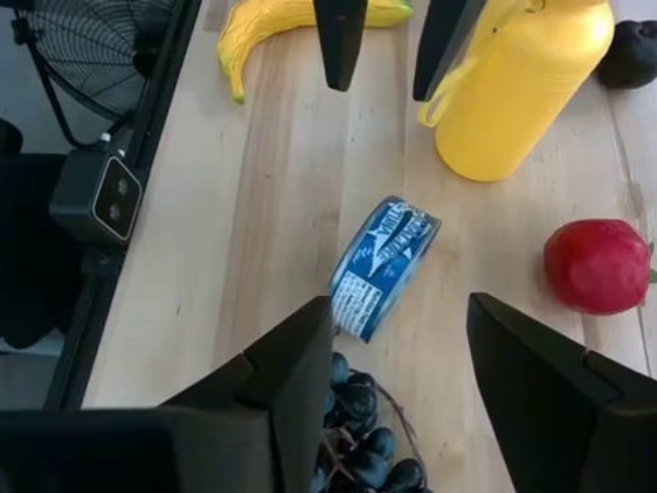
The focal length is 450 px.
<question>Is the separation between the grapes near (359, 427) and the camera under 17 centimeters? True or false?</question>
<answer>false</answer>
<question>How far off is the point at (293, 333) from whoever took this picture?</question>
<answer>It's roughly 8.3 centimeters from the lens.</answer>
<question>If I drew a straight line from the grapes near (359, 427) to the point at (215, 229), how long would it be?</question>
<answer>Somewhere around 16.6 centimeters.</answer>
